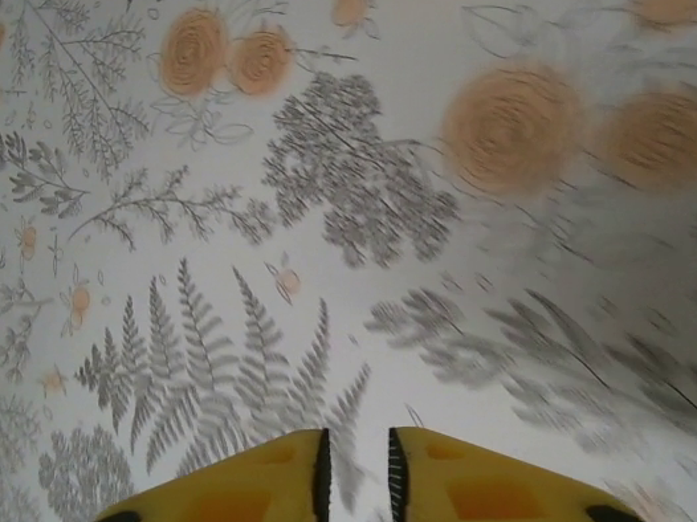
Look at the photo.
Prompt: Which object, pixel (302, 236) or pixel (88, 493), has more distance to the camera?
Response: Pixel (88, 493) is more distant.

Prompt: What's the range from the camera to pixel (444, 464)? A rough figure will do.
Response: 7 cm, roughly.

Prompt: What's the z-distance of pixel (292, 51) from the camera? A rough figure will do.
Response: That's 20 cm.

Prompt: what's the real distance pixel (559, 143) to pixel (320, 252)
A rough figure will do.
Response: approx 9 cm

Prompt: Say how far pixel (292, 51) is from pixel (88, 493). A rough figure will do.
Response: It's about 22 cm.

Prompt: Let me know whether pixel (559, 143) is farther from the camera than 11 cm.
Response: Yep.

